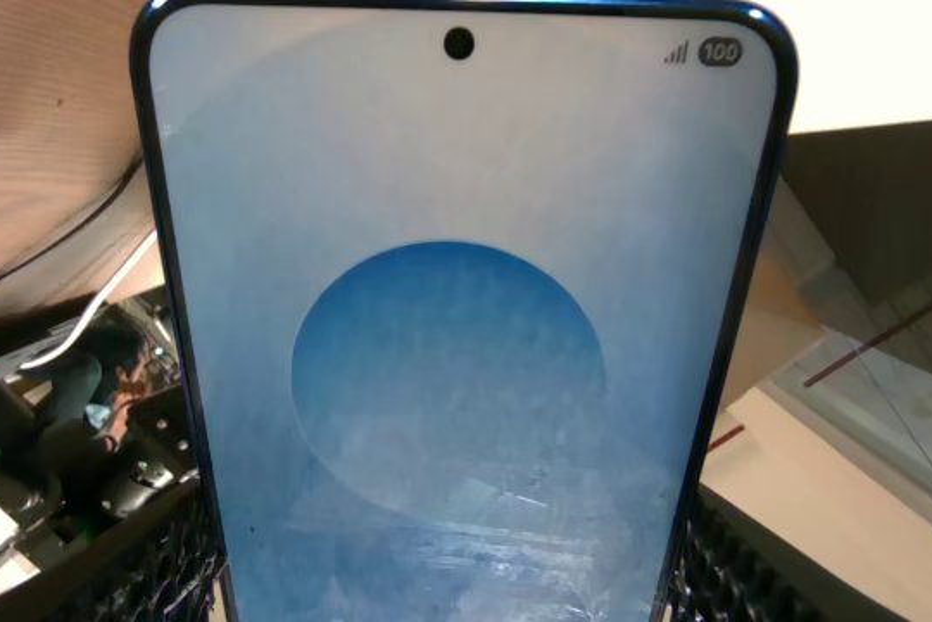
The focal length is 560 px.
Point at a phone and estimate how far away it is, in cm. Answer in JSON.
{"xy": [463, 178], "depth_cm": 6.7}
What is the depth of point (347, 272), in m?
0.07
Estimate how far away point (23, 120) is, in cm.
28.5
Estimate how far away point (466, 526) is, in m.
0.09
